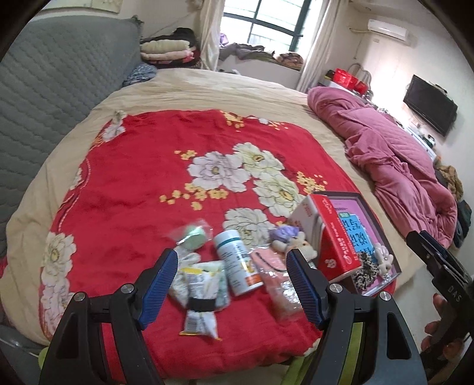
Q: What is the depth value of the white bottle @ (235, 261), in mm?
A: Close to 281 mm.
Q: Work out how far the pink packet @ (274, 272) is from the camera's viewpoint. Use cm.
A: Its depth is about 28.7 cm.
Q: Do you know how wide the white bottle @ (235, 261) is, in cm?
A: Probably around 4.4 cm.
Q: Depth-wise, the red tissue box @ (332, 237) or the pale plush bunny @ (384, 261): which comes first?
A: The nearer one is the red tissue box.
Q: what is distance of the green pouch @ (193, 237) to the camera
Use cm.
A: Roughly 28.7 cm.
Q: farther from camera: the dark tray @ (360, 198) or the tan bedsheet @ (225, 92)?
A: My answer is the tan bedsheet.
